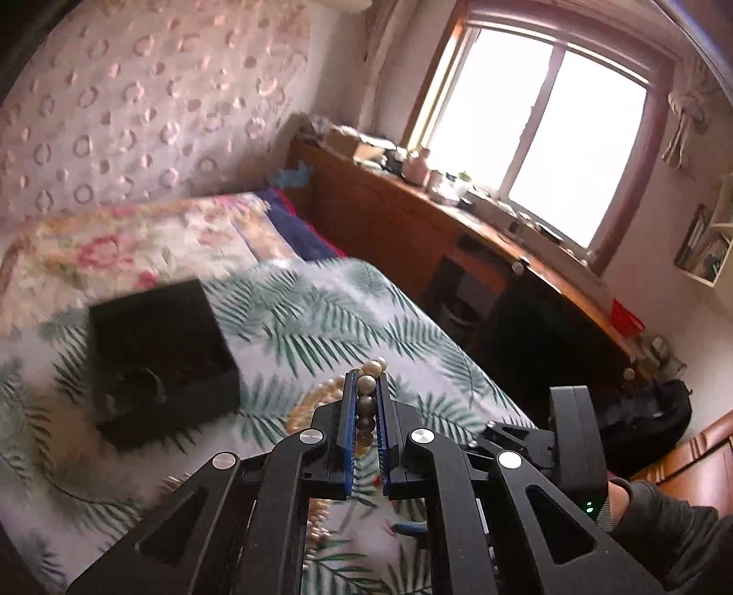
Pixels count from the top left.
Which is closest to the camera between point (260, 342) and point (408, 88)?
point (260, 342)
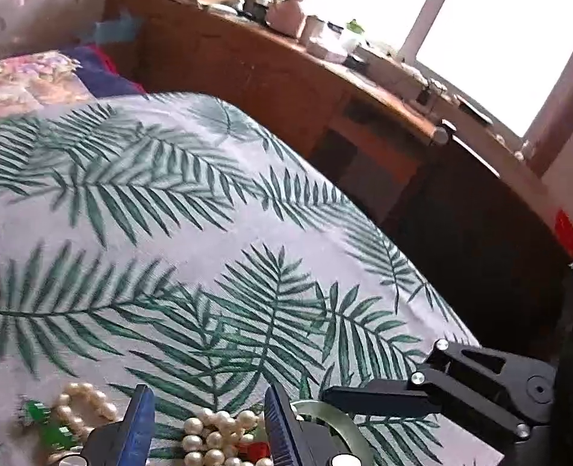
Which is closest to the camera between point (66, 56) and point (172, 14)?
point (66, 56)
